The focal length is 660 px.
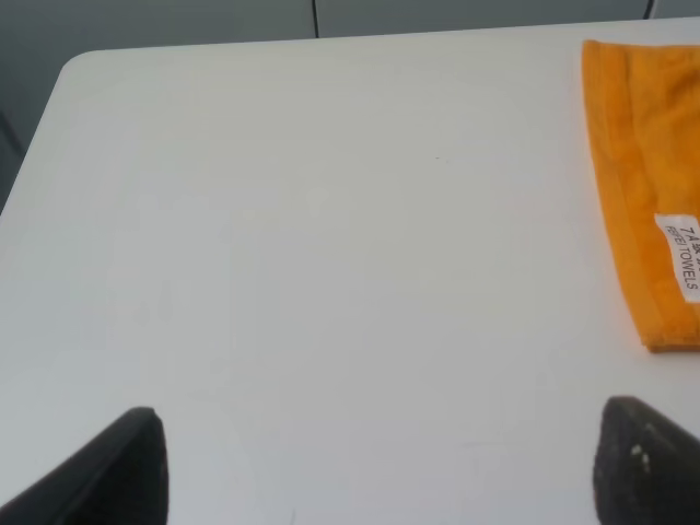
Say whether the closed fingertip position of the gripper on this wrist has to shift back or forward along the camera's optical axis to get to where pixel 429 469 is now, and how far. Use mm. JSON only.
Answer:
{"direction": "forward", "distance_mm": 257}

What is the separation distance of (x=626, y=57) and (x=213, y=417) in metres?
0.469

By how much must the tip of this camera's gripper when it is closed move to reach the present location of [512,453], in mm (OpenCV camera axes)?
(87, 77, 263)

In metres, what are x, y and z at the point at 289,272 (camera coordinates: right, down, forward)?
(-0.048, 0.004, 0.473)

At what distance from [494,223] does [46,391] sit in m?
0.326

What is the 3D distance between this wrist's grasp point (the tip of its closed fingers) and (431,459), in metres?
0.276

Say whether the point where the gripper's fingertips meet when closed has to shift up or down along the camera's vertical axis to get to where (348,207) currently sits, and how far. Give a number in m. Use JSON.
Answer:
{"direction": "up", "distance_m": 0.076}

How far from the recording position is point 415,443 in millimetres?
391

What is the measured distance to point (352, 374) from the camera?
420 mm

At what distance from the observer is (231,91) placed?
1.982ft

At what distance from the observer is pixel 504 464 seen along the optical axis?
0.382 meters

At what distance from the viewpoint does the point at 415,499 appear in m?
0.371

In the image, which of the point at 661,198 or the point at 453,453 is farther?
the point at 661,198

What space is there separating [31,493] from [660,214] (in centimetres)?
47.4

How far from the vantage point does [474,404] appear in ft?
1.331

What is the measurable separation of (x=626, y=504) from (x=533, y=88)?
0.533 metres

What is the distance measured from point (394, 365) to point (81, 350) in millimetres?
204

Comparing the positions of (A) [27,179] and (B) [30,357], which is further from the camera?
(A) [27,179]

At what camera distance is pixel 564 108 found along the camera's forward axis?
57.5 cm

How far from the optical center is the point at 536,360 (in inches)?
16.68

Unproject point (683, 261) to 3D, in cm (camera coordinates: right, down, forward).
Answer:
(21.8, -0.4, 44.8)

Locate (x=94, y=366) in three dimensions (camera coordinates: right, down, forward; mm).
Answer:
(-168, 64, 429)

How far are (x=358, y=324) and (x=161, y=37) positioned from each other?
1.677 feet

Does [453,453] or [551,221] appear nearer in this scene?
[453,453]

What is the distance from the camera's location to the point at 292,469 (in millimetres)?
383
